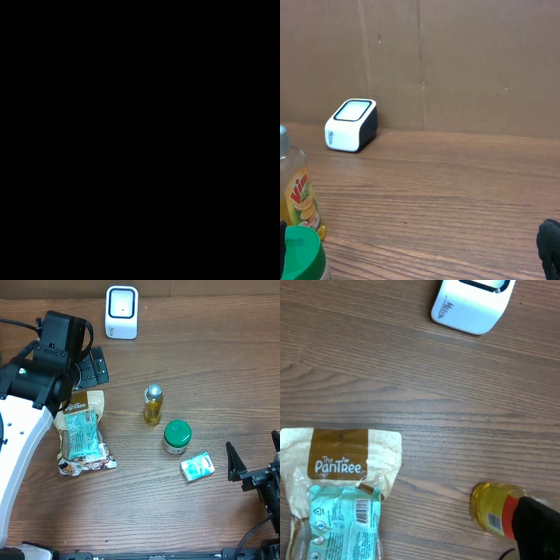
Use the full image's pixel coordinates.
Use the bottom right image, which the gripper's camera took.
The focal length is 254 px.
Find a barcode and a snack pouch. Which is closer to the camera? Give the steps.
Barcode: at (360, 510), depth: about 26.9 cm
Snack pouch: at (338, 463), depth: about 29.7 cm
Compare the depths: 26.9 < 29.7
Answer: barcode
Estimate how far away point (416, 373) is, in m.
0.36
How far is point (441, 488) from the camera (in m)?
0.34
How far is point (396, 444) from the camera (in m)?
0.32
